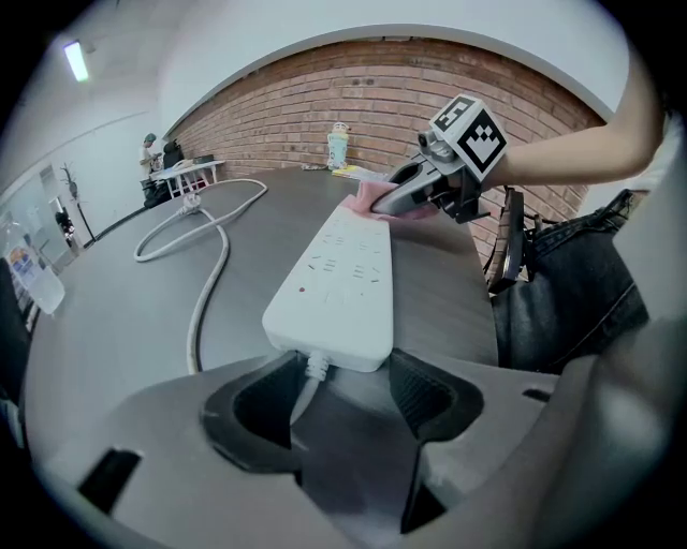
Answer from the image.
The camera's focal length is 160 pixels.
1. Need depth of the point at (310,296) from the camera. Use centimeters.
12.0 centimeters
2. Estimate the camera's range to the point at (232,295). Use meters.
0.139 meters
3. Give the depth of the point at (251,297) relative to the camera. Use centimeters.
14.0 centimeters
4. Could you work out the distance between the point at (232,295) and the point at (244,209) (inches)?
9.2 inches
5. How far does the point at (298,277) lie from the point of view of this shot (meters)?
0.116 meters
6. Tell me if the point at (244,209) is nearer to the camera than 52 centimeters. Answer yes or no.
yes
